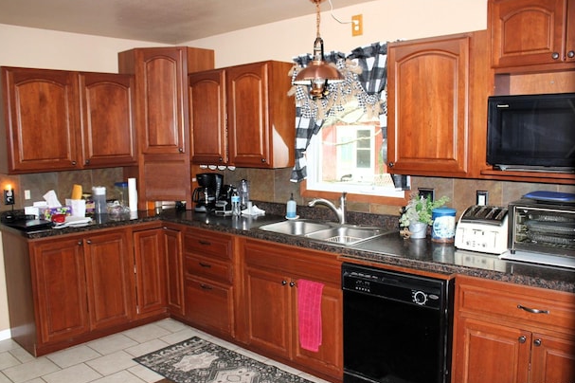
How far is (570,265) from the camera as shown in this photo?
2.38 metres

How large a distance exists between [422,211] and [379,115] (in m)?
0.74

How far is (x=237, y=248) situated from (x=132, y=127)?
1.58 metres

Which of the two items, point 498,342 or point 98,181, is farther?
point 98,181

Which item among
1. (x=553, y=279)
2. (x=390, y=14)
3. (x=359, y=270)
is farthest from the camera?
(x=390, y=14)

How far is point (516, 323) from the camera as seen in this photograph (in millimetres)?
2356

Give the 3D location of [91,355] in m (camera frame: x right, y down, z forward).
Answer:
(-1.44, 1.21, 3.67)

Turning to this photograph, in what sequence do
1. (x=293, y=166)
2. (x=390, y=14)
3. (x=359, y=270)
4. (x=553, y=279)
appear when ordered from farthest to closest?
(x=293, y=166) → (x=390, y=14) → (x=359, y=270) → (x=553, y=279)

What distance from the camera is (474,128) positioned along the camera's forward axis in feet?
9.14

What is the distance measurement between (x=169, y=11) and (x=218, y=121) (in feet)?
2.98

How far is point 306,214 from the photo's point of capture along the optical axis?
3.96 metres

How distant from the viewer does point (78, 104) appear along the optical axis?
4.05m

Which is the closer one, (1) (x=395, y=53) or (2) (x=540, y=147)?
(2) (x=540, y=147)

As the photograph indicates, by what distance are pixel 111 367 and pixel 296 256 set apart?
155 centimetres

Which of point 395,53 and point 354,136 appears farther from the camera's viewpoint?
point 354,136

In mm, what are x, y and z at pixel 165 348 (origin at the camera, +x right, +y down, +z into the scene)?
(-921, 1181, 3765)

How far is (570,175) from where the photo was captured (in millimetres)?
2431

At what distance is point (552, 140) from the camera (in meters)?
2.45

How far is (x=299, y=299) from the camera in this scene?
3.22m

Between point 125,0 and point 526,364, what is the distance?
3.18 m

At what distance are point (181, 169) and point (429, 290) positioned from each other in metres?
2.58

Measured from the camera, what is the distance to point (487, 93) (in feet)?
8.92

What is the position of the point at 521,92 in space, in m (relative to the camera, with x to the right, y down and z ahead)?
(1.33, -0.56, 2.87)
